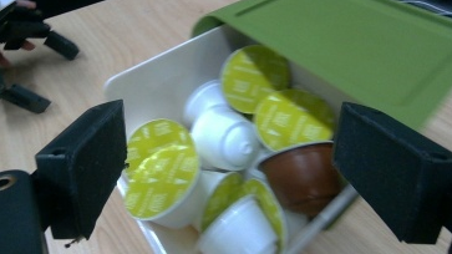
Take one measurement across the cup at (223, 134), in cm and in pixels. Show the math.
Actual size ≈ 4.7 cm
Edges: (214, 108), (236, 169)
Size in pixels = √((236 - 214)² + (169 - 108)²) = 65 px
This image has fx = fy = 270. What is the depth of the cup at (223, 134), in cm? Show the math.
Distance from the camera = focal length · actual size / size in pixels = 270 · 4.7 / 65 = 19.5 cm
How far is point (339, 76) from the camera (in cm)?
14.7
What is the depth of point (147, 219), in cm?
14.7
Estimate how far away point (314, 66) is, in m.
0.151
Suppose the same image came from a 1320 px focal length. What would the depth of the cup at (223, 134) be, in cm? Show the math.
Distance from the camera = focal length · actual size / size in pixels = 1320 · 4.7 / 65 = 95.4 cm
